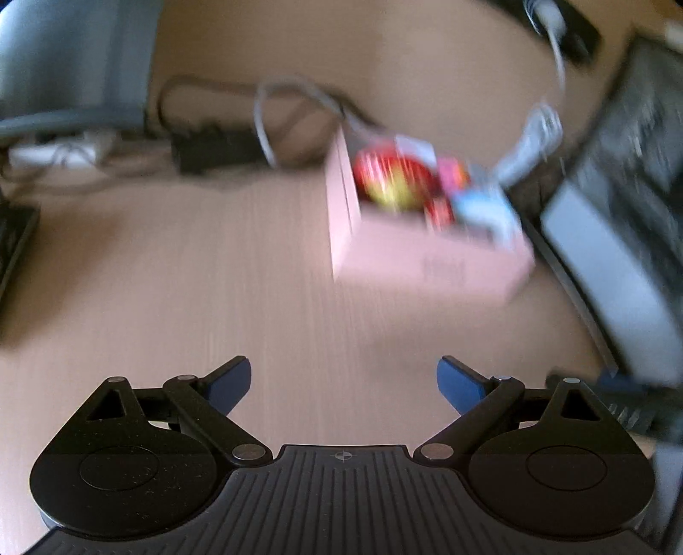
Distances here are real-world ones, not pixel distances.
Between the spot at pixel (173, 63) and the spot at pixel (520, 158), the distance is 50.9 centimeters.
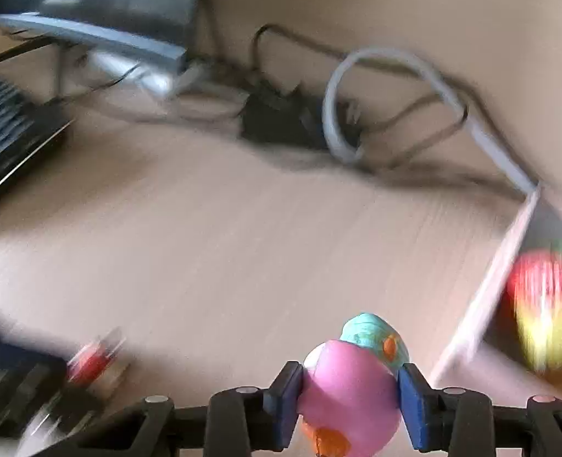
Between the spot at pixel (446, 25) and the spot at pixel (51, 213), the distance is 37.0 centimeters.
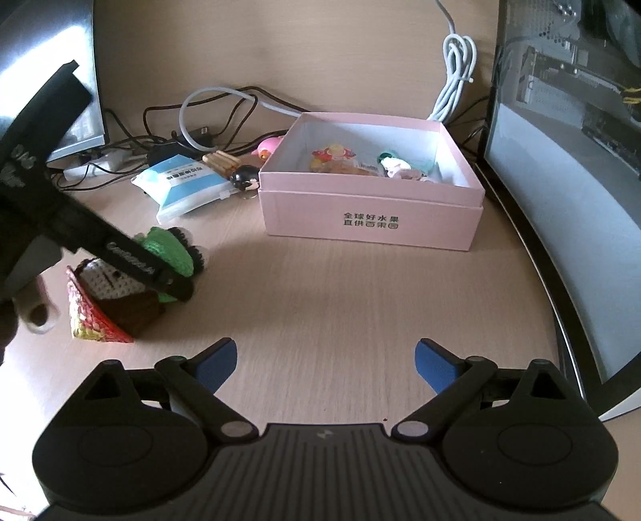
Between the spot at pixel (343, 221) and the spot at pixel (317, 80), the distance is 26.8 centimeters.
